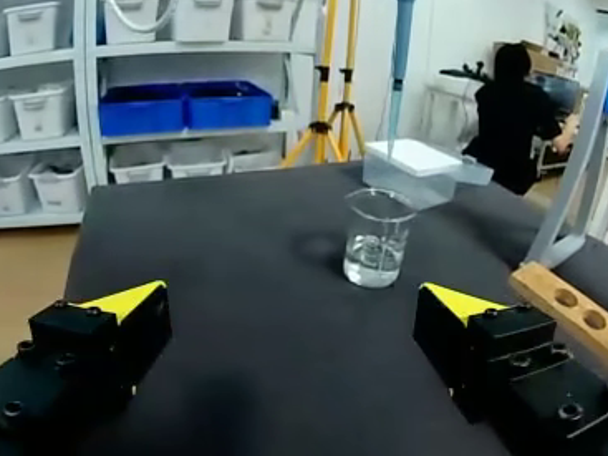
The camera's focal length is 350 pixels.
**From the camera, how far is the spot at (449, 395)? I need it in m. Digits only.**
0.23

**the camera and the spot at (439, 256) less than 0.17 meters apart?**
No.

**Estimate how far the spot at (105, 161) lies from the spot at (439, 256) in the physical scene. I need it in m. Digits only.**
1.63

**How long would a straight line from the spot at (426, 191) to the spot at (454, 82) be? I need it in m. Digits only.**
2.05

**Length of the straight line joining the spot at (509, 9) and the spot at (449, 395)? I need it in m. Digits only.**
3.83

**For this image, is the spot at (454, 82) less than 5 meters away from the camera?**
Yes.

